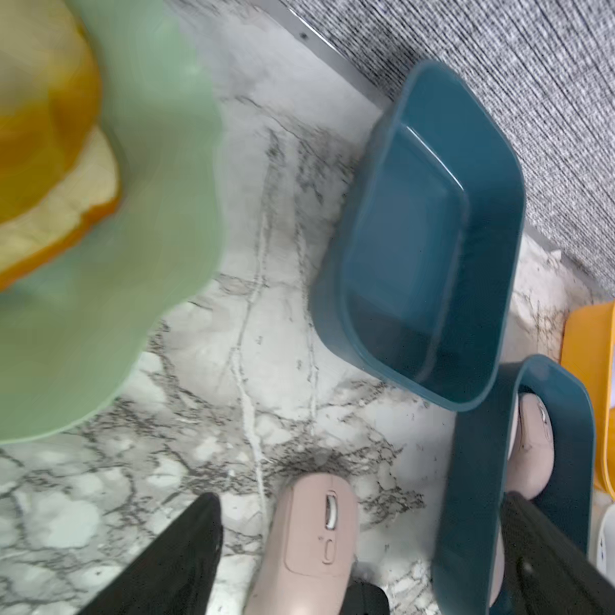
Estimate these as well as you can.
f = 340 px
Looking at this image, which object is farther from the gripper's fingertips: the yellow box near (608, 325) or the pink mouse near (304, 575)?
the yellow box
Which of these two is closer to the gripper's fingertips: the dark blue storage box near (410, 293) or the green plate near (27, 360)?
the green plate
